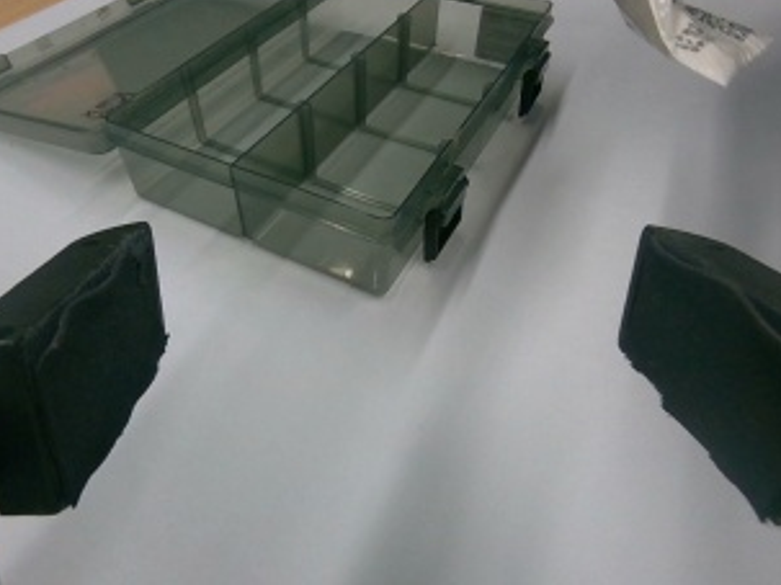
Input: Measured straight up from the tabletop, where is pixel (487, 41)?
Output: About 17 mm
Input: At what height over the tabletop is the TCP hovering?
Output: About 79 mm
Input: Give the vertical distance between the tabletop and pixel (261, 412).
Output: About 0 mm
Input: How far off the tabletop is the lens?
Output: About 163 mm
